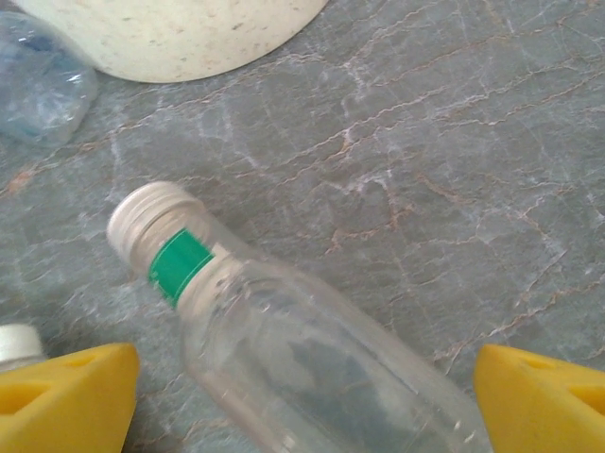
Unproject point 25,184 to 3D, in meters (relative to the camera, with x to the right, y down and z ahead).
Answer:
(-0.168, -0.023, 0.218)

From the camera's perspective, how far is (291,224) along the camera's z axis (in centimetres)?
19.0

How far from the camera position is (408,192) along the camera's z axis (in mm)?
187

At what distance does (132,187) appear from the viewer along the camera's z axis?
20.8 cm

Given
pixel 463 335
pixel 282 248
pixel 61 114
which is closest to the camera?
pixel 463 335

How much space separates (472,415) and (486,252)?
0.237 feet

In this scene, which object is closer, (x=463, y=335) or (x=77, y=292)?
(x=463, y=335)

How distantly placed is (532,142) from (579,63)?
0.06 meters

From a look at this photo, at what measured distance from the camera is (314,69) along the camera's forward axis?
0.705 ft

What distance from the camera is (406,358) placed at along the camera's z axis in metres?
0.17

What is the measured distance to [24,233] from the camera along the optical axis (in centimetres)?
20.9

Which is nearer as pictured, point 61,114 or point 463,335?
point 463,335

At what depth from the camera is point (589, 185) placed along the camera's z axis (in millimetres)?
177

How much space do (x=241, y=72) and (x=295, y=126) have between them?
0.05 m

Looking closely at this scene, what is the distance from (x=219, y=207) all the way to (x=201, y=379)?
0.09 meters

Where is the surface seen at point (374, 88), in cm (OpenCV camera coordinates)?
(3.8, -7.6, 20.6)

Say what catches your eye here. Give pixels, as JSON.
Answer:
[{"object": "green neck band", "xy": [181, 266]}]

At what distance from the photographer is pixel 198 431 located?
0.551 feet
